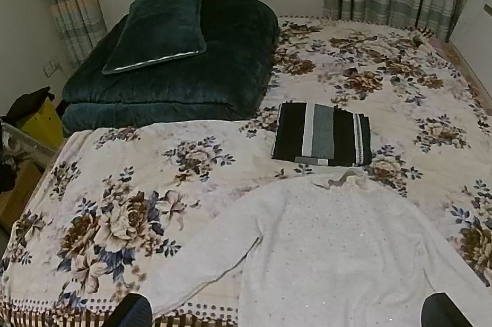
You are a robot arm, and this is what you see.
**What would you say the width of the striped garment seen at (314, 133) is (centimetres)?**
The breadth of the striped garment seen at (314, 133) is about 29.5 centimetres.

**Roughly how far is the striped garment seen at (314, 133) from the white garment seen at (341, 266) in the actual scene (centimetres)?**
distance from the striped garment seen at (314, 133) to the white garment seen at (341, 266) is roughly 43.3 centimetres

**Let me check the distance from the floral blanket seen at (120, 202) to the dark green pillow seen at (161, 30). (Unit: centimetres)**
Going straight from the floral blanket seen at (120, 202) to the dark green pillow seen at (161, 30) covers 68.6 centimetres.

